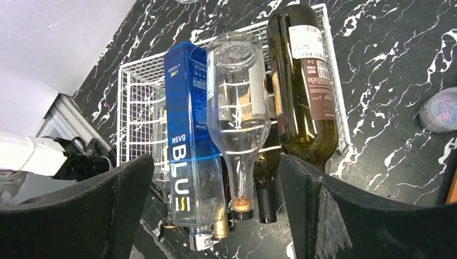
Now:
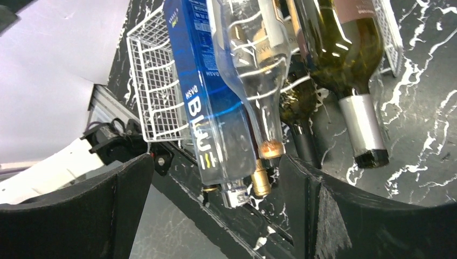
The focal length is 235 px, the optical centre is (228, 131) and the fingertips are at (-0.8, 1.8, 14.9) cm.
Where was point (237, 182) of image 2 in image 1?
[206, 227]
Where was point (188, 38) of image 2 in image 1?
[185, 93]
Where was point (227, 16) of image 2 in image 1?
[221, 81]
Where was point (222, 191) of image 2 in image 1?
[190, 234]
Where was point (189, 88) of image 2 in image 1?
[178, 135]
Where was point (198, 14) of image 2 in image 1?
[196, 73]
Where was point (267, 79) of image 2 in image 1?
[245, 139]
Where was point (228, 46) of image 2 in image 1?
[217, 104]
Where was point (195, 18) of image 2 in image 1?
[194, 75]
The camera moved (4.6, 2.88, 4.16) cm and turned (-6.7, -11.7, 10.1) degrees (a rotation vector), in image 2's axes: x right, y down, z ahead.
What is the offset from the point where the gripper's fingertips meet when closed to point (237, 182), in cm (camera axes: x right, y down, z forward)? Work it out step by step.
In image 1: (206, 227)
Lens distortion: small
Corrected for the turn = (206, 227) rotated by (6.7, 11.7, -10.1) degrees = (268, 195)
Parallax in x = 268 - 237 = 31 px
Pixels from centre = 268 - 228 = 40 px
Depth = (focal length * move right - pixels from centre * move ahead) / parallax = (235 * 4.6 - 40 * 4.16) / 31 = (1081 - 166.4) / 31 = 914.6 / 31 = 29.5 cm
Right of the camera = (x - centre x) * depth / focal length = (237 - 228) * 29.5 / 235 = 1.1 cm
Down from the camera = (y - centre y) * depth / focal length = (182 - 131) * 29.5 / 235 = 6.4 cm
From the fingertips = (right, down, depth) - fingertips = (1.1, 6.4, 29.5) - (-0.8, 1.8, 14.9) = (1.9, 4.6, 14.6) cm
If I closed now, would that point be between the fingertips? no
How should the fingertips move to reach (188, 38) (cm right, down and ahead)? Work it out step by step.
In image 1: (185, 93)
Lens distortion: small
Corrected for the turn = (185, 93) rotated by (6.7, 11.7, -10.1) degrees = (224, 69)
Parallax in x = 224 - 188 = 36 px
Pixels from centre = 224 - 228 = -4 px
Depth = (focal length * move right - pixels from centre * move ahead) / parallax = (235 * 4.6 - (-4) * 4.16) / 36 = (1081 - (-16.64)) / 36 = 1097.64 / 36 = 30.5 cm
Right of the camera = (x - centre x) * depth / focal length = (188 - 228) * 30.5 / 235 = -5.2 cm
Down from the camera = (y - centre y) * depth / focal length = (38 - 131) * 30.5 / 235 = -12.1 cm
From the fingertips = (right, down, depth) - fingertips = (-5.2, -12.1, 30.5) - (-0.8, 1.8, 14.9) = (-4.4, -13.9, 15.6) cm
If I closed now, would that point be between the fingertips? no
